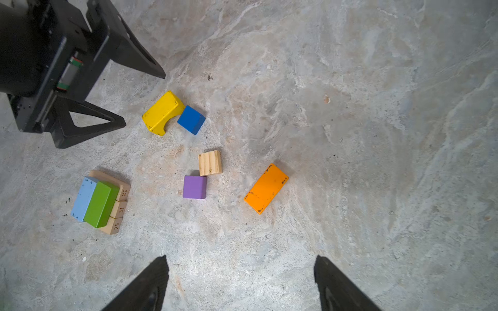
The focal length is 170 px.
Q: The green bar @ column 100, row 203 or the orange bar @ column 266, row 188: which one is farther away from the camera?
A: green bar
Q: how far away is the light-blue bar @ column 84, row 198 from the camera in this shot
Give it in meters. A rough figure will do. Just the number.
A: 0.27
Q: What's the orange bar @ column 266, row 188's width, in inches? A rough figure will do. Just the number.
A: 1
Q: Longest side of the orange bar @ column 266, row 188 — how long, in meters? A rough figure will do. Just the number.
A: 0.06
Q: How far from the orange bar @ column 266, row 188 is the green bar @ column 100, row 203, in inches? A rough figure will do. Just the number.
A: 10
